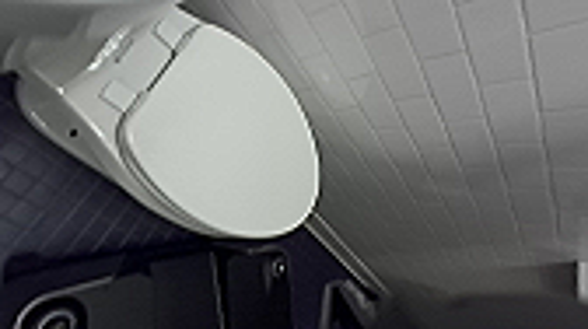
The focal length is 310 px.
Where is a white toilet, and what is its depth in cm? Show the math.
Location: (148, 92)
Edges: (122, 184), (226, 35)
Size in the image = sqrt((226 - 122)^2 + (184 - 35)^2) = 182 px
Real size ≈ 31.5 cm
Distance = focal length * real size / size in the image = 310 * 31.5 / 182 = 53.7 cm
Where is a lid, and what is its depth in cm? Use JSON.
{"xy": [218, 141], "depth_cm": 56.0}
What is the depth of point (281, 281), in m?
0.944
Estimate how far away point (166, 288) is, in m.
0.731
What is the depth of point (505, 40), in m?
0.466
